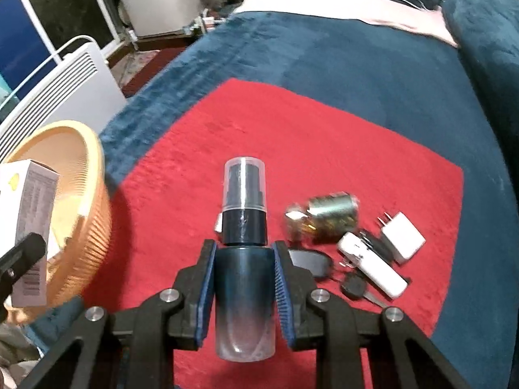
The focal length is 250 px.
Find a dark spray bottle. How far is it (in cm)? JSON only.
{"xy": [243, 276], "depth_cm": 10.0}
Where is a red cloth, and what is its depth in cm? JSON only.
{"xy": [285, 127], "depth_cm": 35.3}
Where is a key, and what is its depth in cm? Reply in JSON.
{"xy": [356, 289], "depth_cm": 22.8}
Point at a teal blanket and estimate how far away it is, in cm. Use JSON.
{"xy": [386, 54], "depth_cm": 46.3}
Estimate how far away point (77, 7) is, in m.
1.11
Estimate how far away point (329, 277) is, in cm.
24.3
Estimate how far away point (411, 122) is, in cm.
34.1
